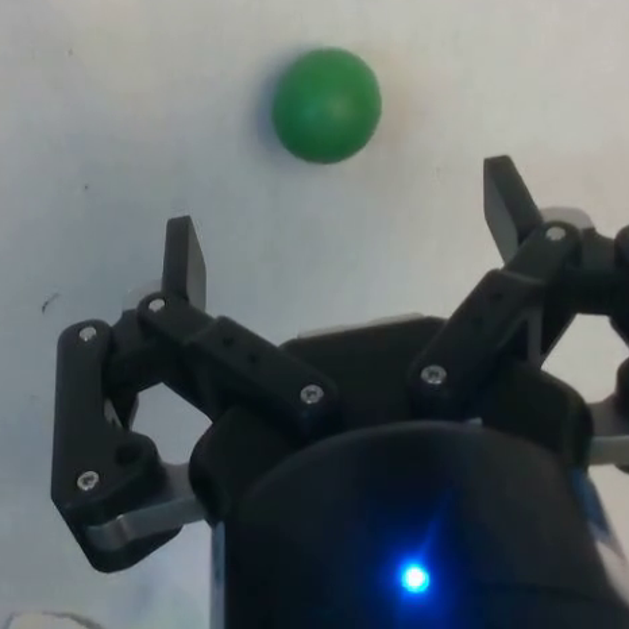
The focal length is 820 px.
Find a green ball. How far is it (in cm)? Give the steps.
Pixel: (327, 108)
Endpoints: (327, 49), (327, 162)
Size in pixels = 162 − 49 = 113 px
Real size ≈ 4.1 cm
Depth = focal length × real size / size in pixels = 820 × 4.1 / 113 = 29.8 cm
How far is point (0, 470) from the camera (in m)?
0.487
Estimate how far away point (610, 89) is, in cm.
33.4
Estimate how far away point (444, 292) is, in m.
0.400
